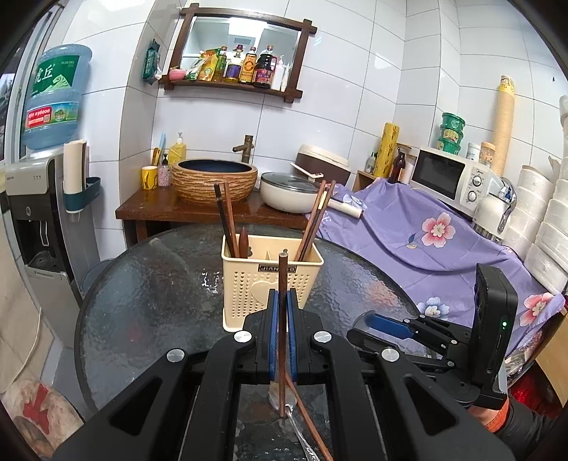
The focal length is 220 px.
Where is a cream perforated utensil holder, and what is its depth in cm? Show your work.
Location: (269, 280)
Edge pixels: (222, 283), (314, 281)
Size in the image = √((314 - 222)² + (283 - 281)²) = 92 px
Physical size ≈ 13.4 cm
Distance from the camera = focal length · physical size / size in the image = 220 · 13.4 / 92 = 32.0 cm
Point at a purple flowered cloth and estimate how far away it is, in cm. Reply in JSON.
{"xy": [426, 231], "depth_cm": 80.7}
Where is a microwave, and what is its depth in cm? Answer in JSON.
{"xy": [447, 177], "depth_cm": 80.0}
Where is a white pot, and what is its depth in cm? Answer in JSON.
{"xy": [289, 193], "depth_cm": 84.3}
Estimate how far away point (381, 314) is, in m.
0.455
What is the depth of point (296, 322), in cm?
8.9
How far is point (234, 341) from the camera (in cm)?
7.6
